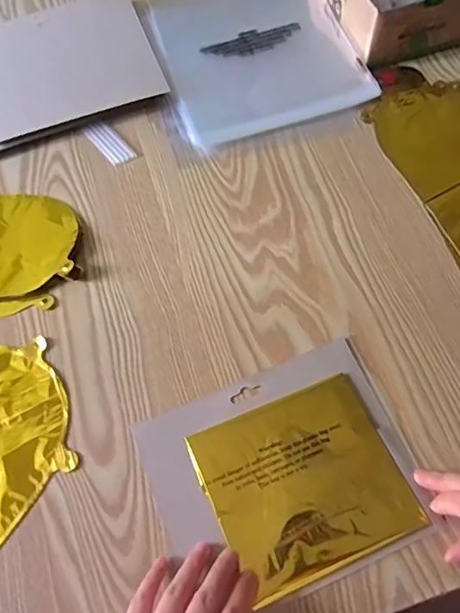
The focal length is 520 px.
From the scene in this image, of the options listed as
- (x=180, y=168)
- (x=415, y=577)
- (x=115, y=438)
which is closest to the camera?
(x=415, y=577)

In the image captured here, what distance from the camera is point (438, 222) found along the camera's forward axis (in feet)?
1.629

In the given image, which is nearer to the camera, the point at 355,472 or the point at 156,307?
the point at 355,472

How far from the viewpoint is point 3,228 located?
0.519 m

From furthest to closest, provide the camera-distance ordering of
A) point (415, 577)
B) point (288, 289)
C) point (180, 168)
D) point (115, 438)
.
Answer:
1. point (180, 168)
2. point (288, 289)
3. point (115, 438)
4. point (415, 577)

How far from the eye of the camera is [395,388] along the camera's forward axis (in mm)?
433

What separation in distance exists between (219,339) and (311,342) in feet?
0.265

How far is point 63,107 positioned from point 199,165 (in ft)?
0.552

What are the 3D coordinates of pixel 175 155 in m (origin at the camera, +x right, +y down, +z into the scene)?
(-0.056, -0.158, 0.549)

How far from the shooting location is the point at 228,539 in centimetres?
38.9

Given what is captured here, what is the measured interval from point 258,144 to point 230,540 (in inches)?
15.08

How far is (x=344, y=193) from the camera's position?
1.707 feet

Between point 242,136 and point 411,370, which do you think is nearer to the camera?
point 411,370

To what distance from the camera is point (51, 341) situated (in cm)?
46.8

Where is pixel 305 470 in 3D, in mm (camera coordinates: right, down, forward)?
(59, 127, 401)

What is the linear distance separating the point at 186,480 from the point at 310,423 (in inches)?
4.27

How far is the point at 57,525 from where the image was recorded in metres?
0.405

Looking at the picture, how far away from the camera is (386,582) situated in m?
0.371

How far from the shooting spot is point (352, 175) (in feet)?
1.734

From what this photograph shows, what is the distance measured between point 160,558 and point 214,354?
0.541ft

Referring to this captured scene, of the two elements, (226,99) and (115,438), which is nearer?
(115,438)

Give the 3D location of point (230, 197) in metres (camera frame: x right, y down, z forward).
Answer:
(0.001, -0.109, 0.526)

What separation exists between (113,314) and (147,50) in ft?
1.057
